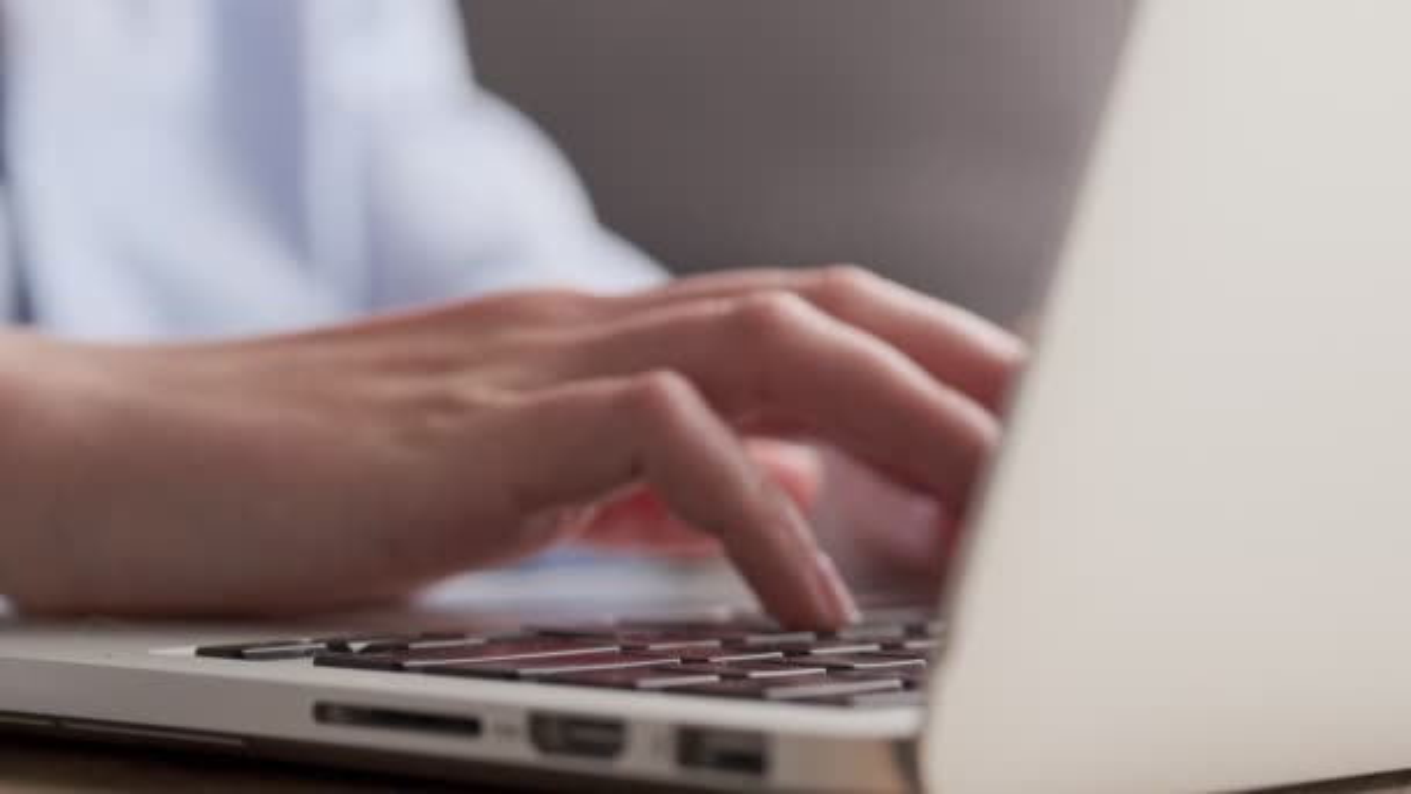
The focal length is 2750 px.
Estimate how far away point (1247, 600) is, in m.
0.369
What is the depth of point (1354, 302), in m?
0.371
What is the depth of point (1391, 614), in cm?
39.7
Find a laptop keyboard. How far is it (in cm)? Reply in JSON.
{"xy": [655, 655], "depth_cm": 45.6}
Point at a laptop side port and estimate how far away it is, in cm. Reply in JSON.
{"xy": [398, 720], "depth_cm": 40.6}
